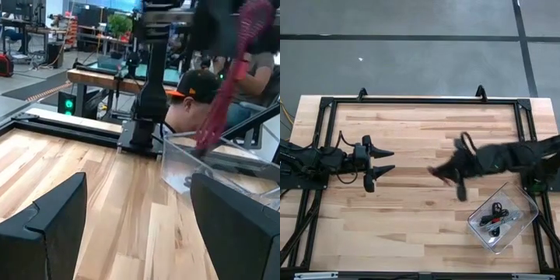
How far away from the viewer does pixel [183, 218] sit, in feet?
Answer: That's 1.5 feet.
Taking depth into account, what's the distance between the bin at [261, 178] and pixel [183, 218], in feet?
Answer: Somewhere around 0.9 feet.
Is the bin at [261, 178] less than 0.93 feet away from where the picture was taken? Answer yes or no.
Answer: No.
